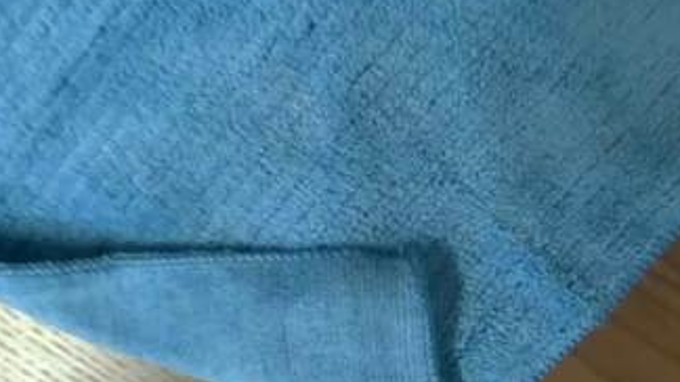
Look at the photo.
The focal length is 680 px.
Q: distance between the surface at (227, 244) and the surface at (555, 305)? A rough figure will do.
Approx. 4 inches
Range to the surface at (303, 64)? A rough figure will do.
Approx. 9 inches
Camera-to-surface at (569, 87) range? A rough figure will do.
Approx. 9 inches
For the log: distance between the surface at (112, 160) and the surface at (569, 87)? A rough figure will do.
Approx. 6 inches
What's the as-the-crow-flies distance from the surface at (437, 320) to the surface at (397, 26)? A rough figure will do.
Approx. 4 inches
